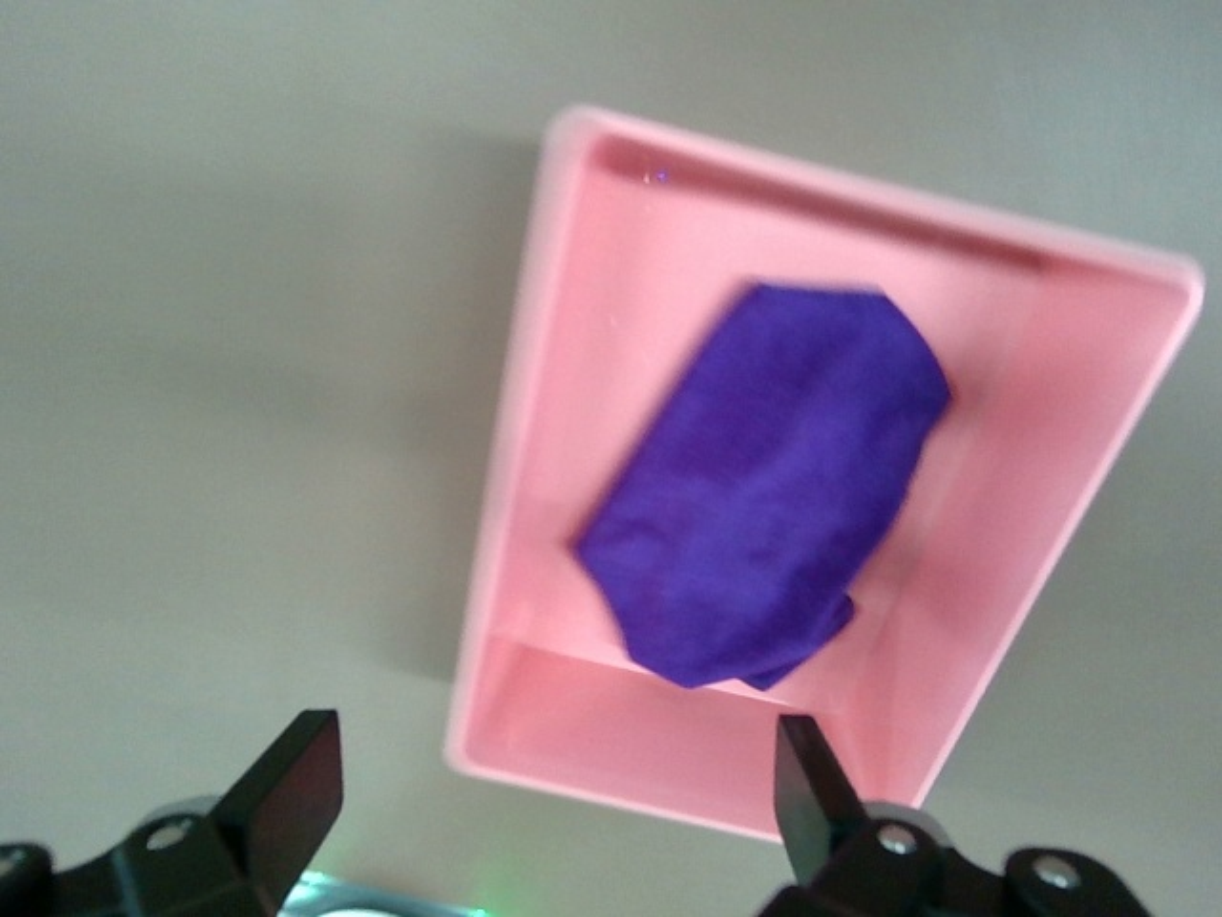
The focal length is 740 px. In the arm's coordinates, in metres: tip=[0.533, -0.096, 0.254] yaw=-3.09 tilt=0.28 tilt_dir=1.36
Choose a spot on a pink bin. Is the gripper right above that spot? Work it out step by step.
Pink bin: pixel (1054, 325)
Spot straight below the gripper: (625, 391)
Gap right in the picture ≈ 0.207 m
Gap up in the picture ≈ 0.044 m
Picture right, in the arm's axes = (cos(yaw), sin(yaw)) = (cos(-3.09), sin(-3.09)) = (-0.999, -0.052)
Picture up, in the arm's axes = (-sin(yaw), cos(yaw)) = (0.052, -0.999)
Move = gap right × picture right + gap up × picture up = 0.207 × (-0.999, -0.052) + 0.044 × (0.052, -0.999) = (-0.205, -0.055) m
New position = tip + move = (0.533, -0.096) + (-0.205, -0.055) = (0.328, -0.151) m
Length of the move = √((-0.205)² + (-0.055)²) = 0.212 m
Lined up (within 0.02 m)? 0.212 ≥ 0.02, so no
